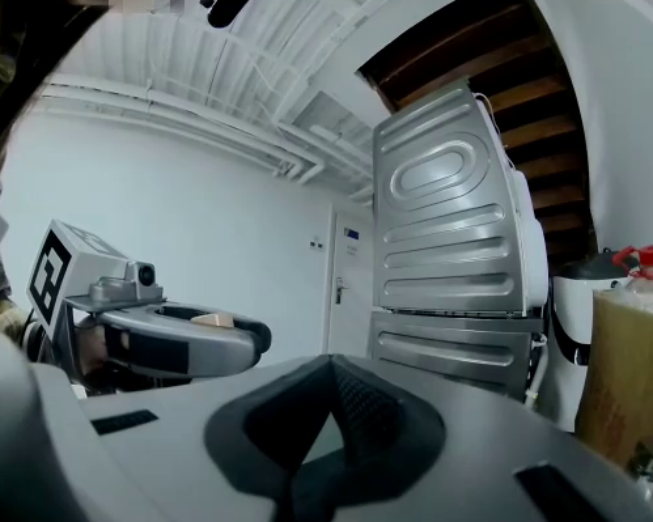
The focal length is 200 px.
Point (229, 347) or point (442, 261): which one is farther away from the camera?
point (442, 261)
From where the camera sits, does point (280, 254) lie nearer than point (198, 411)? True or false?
false
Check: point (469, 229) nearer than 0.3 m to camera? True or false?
false
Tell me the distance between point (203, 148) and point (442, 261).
It's about 2.257 m.
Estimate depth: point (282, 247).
2.044 m, roughly.
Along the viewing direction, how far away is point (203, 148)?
Depth: 1.670 m.
